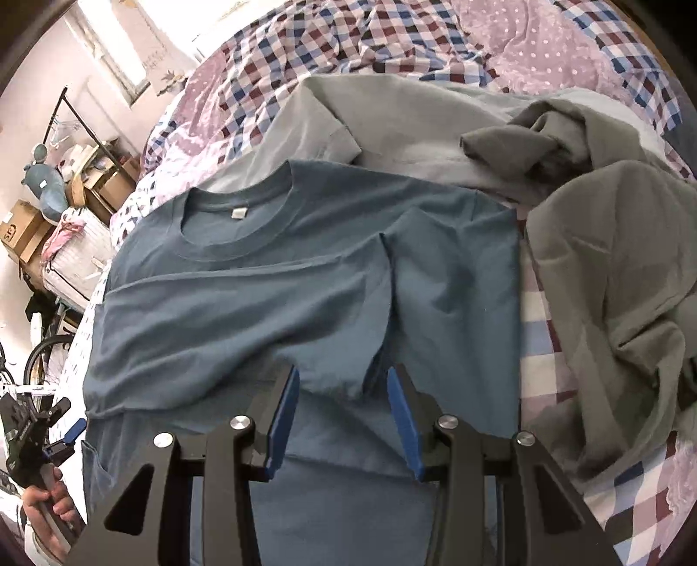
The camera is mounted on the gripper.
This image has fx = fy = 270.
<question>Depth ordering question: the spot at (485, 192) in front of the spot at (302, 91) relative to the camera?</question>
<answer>Yes.</answer>
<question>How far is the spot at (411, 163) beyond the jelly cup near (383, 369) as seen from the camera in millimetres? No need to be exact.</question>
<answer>Not in view.</answer>
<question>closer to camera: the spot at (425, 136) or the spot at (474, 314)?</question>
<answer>The spot at (474, 314).</answer>
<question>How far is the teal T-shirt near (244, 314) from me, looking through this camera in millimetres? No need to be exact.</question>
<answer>207 mm.</answer>
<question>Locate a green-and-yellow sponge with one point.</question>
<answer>Green-and-yellow sponge not found.</answer>
